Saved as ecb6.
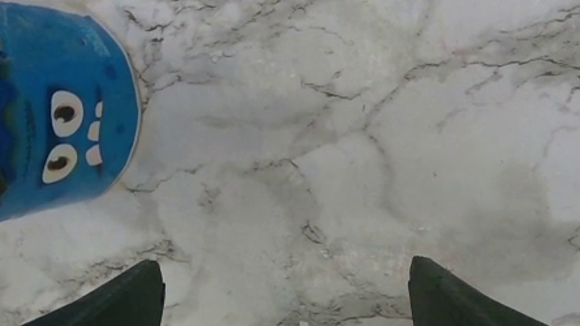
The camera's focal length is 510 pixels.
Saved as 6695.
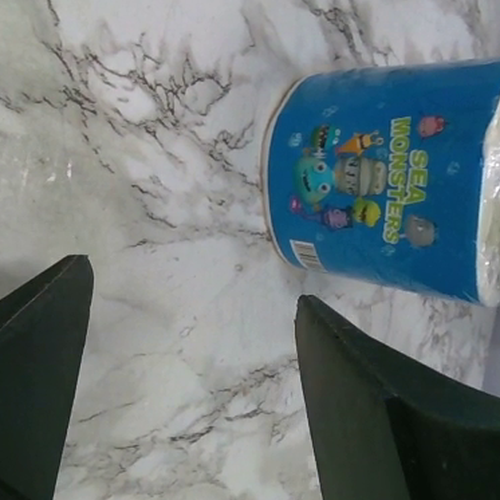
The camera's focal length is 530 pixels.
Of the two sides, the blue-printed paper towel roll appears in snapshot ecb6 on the left.
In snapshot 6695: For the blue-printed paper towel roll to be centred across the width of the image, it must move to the left.
